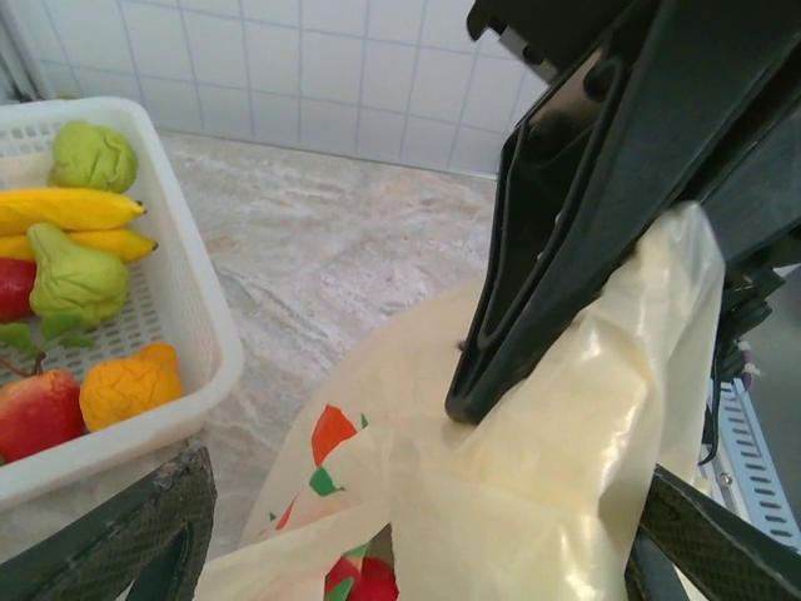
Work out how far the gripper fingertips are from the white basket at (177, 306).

14.2 inches

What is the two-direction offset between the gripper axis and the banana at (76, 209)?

10.6 inches left, then 1.7 inches down

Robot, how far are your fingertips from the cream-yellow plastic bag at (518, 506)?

1.0 inches

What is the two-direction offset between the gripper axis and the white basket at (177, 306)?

7.3 inches left, then 4.5 inches down

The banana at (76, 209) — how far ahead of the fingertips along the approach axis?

12.6 inches

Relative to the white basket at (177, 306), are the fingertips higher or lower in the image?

lower

